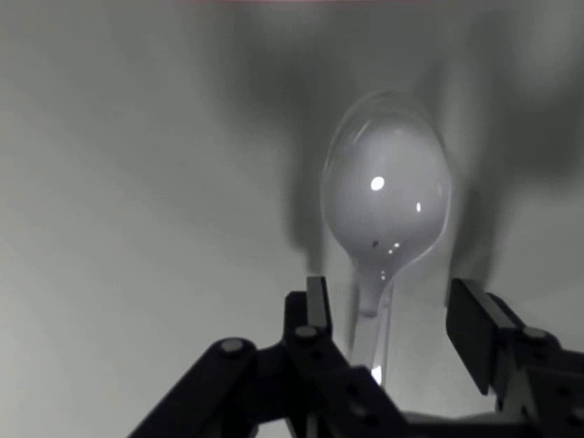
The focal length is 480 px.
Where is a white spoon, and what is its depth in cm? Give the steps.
Position in the image: (388, 173)
Edges: (326, 222), (430, 248)
Apparent size = sqrt((430 - 326)^2 + (248 - 222)^2) = 107 px
Actual size ≈ 3.7 cm
Depth = focal length * actual size / apparent size = 480 * 3.7 / 107 = 16.6 cm
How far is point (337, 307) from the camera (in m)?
0.18
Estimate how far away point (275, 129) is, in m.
0.16
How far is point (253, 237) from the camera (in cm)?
17.3
